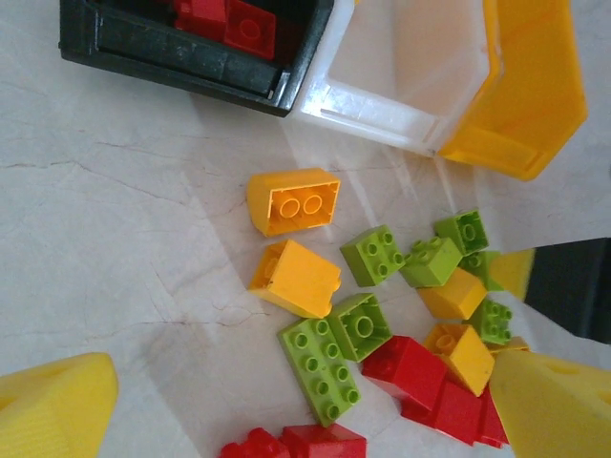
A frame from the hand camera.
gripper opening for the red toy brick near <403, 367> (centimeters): 5
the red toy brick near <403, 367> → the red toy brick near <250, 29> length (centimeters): 23
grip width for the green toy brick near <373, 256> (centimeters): 4
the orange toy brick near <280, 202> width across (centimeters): 4
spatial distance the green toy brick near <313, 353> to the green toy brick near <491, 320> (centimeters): 16
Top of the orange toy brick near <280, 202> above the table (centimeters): 4
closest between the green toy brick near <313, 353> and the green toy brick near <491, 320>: green toy brick near <313, 353>
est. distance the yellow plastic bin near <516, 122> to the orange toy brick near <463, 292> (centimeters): 18
